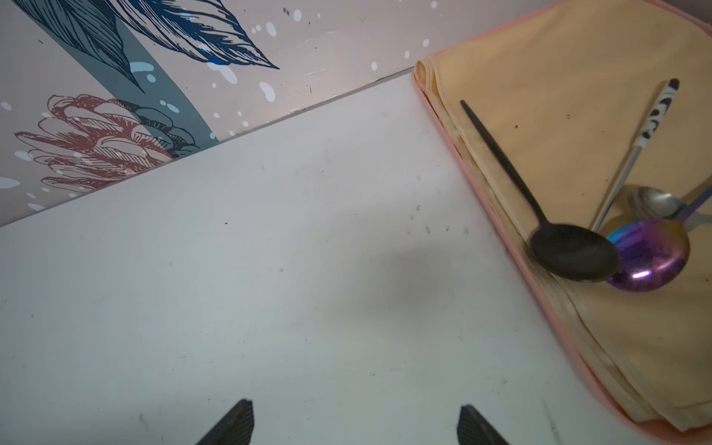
what is distance between pixel (279,218) and pixel (306,358)
I need it in centimetres. No need to be exact. -> 14
If I'm looking through this camera, how far away is pixel (630,291)? I need it in centimetres. No need to be exact. -> 18
Compared with pixel (279,218), is pixel (460,412) closer to the camera? -> yes
How do pixel (306,358) and pixel (181,249) compare, which is closer to the camera? -> pixel (306,358)
Looking at this photo, would you say pixel (457,194) is nearer to the camera than pixel (529,36)? -> yes
